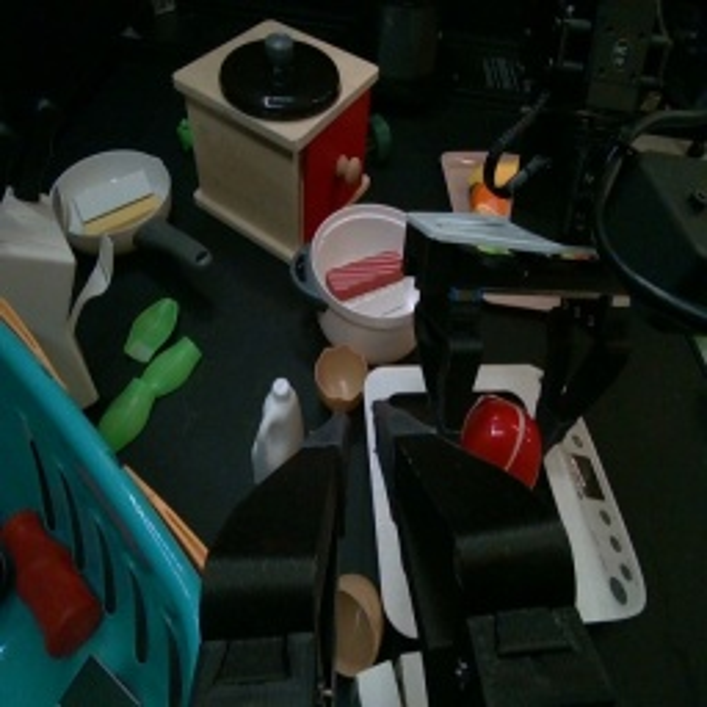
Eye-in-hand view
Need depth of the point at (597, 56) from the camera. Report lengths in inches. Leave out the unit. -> 7.3
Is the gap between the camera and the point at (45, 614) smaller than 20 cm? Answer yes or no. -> No
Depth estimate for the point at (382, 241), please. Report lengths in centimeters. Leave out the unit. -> 46.3
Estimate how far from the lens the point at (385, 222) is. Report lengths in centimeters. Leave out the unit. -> 45.6
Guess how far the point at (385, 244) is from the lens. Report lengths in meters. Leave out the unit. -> 0.464
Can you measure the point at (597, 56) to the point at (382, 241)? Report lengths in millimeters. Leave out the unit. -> 287
